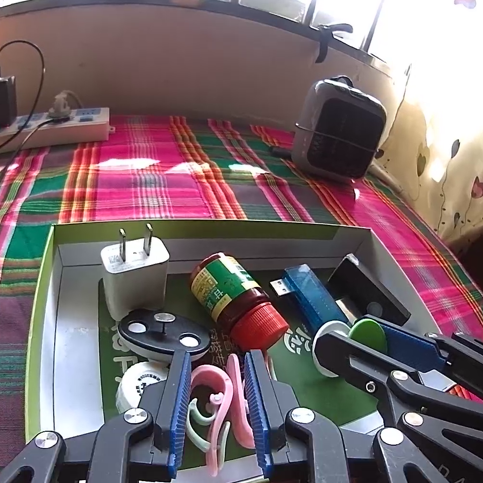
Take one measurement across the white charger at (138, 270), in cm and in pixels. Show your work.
Real size ≈ 3.2 cm
Edge pixels: (103, 278), (167, 265)
Size in pixels = √((167 - 103)² + (278 - 265)²) = 65 px
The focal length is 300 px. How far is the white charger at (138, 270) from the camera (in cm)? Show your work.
Distance = focal length · real size / size in pixels = 300 · 3.2 / 65 = 14.8 cm
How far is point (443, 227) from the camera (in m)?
0.456
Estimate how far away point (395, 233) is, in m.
0.314
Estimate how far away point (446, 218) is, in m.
0.451
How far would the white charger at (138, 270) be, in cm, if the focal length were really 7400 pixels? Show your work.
Distance = focal length · real size / size in pixels = 7400 · 3.2 / 65 = 364.3 cm
